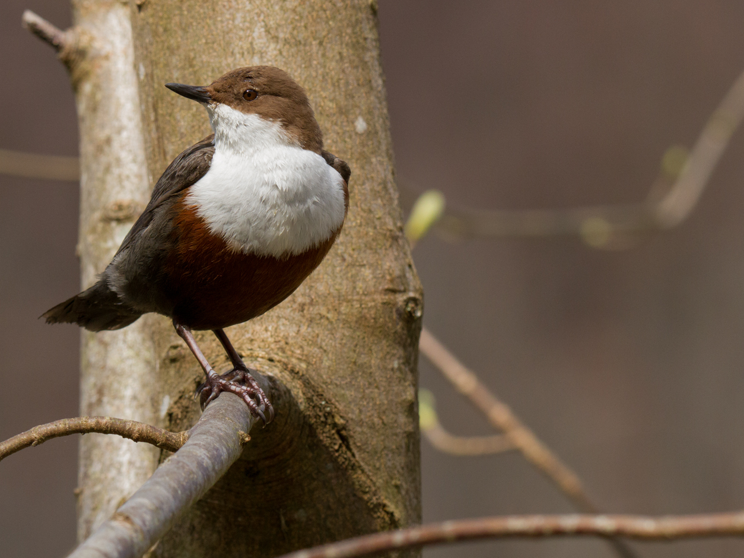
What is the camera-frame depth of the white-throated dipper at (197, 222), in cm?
652.4
